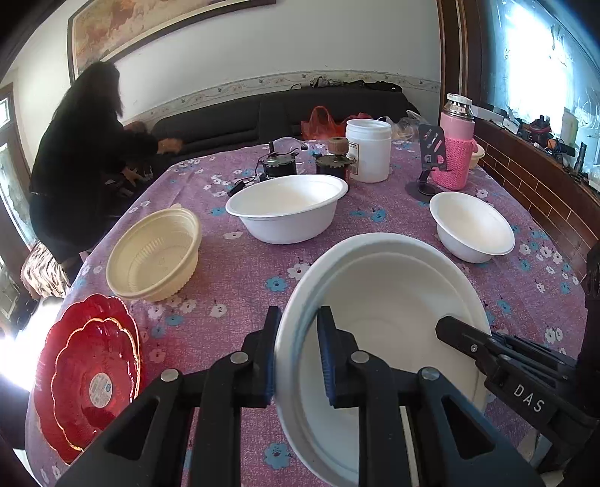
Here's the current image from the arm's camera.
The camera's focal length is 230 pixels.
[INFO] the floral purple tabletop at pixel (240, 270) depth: 26.9 cm.
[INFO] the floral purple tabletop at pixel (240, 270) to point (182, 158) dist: 140.1 cm.
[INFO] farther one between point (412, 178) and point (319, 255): Point (412, 178).
